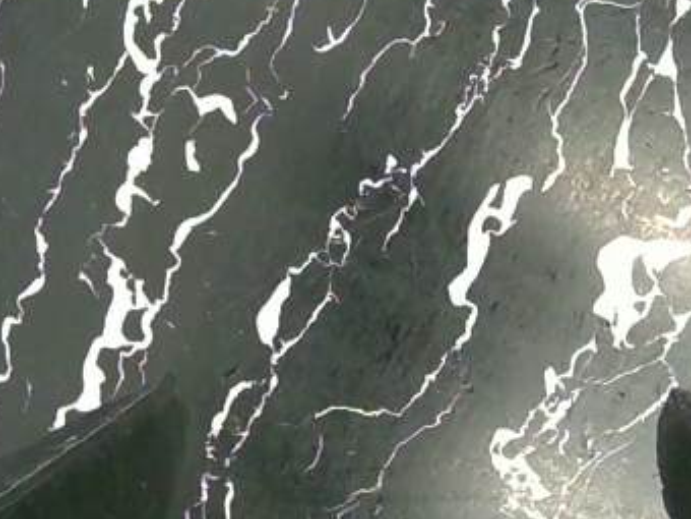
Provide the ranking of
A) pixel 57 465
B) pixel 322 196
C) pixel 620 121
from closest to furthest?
pixel 57 465 → pixel 620 121 → pixel 322 196

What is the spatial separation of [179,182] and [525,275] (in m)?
0.131

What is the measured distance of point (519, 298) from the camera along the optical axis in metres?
0.284

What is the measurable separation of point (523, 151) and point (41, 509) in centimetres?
21.8

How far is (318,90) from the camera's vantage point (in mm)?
291

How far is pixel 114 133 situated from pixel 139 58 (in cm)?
2.9

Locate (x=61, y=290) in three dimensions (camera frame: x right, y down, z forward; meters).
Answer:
(-0.108, 0.012, 0.317)

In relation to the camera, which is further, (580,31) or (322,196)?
(322,196)

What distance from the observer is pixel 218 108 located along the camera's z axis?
29.9cm

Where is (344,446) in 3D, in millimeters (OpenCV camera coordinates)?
(0, 71, 301)

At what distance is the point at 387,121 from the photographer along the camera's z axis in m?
0.288

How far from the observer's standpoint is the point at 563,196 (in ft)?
0.912

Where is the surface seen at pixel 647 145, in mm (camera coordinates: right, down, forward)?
(105, -40, 271)

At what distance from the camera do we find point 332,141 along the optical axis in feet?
0.958

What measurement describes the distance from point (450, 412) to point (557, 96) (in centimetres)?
12.0

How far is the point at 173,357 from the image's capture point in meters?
0.311

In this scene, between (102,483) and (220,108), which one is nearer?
(102,483)

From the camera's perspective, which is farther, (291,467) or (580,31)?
(291,467)

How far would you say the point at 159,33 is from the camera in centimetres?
30.0

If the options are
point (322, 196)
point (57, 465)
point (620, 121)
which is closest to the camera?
point (57, 465)

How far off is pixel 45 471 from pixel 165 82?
0.221 meters

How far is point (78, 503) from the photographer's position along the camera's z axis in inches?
4.24

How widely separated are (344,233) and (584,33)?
0.359ft
